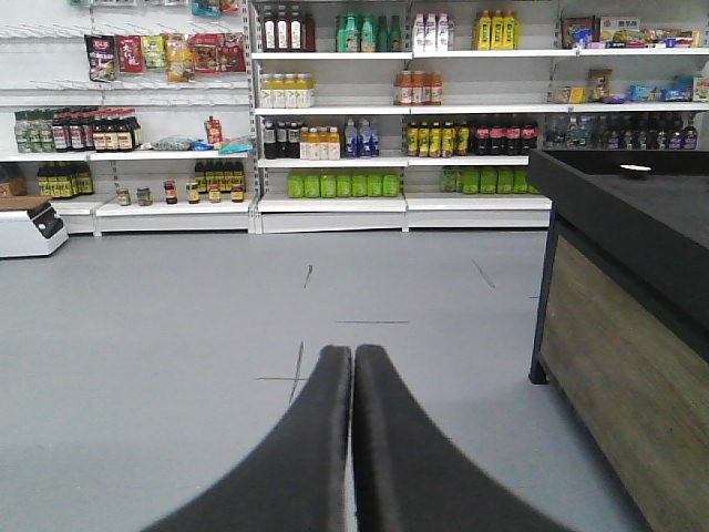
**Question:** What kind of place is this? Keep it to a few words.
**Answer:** A store with stocked shelves

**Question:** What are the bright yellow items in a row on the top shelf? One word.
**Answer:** Bottles

**Question:** Compute the depth difference, point (456, 70) minus the stand near (620, 311). Answer in meters.
**Answer:** 2.09

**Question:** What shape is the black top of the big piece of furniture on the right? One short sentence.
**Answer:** It's a long, flat slab with straight edges.

